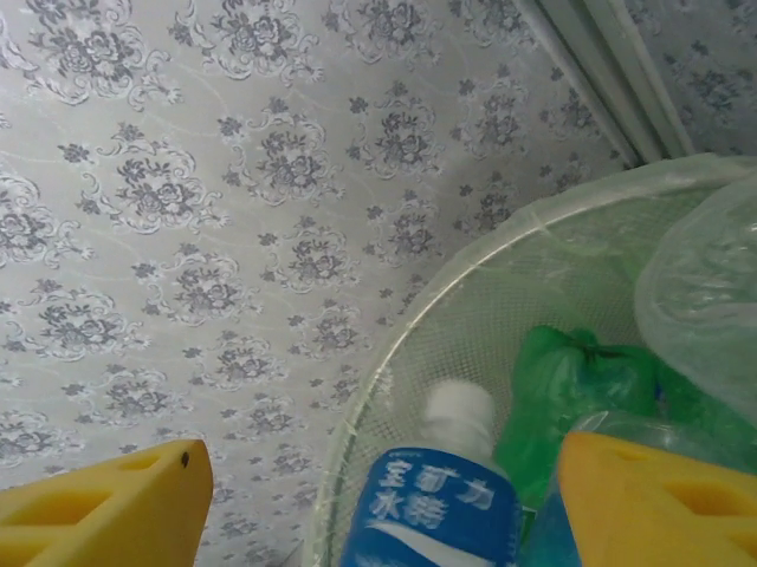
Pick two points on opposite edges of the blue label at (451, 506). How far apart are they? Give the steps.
Actual size ≈ 5.9 cm
Opposite edges: (357, 506), (517, 506)
Size in the image = 517 - 357 = 160 px
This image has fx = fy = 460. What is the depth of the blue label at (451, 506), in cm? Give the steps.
Distance = focal length × actual size / size in the image = 460 × 5.9 / 160 = 17.0 cm
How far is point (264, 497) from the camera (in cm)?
53.0
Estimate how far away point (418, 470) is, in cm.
17.0
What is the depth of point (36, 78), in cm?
23.4
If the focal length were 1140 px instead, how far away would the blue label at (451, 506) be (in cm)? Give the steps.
Distance = focal length × actual size / size in the image = 1140 × 5.9 / 160 = 42.0 cm
